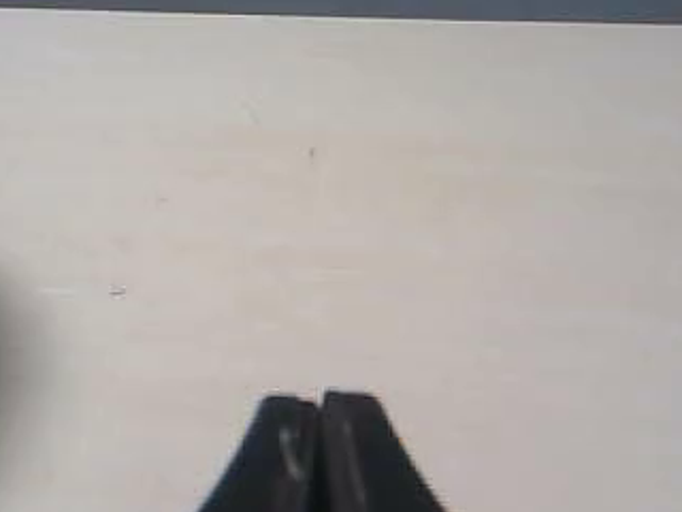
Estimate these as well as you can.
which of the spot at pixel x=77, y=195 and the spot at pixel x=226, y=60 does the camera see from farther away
the spot at pixel x=226, y=60

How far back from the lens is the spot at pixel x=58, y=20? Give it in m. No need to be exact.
0.63 metres

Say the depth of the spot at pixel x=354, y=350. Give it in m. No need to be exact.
0.38 metres

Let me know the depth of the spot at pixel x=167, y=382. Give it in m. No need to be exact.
0.37 metres

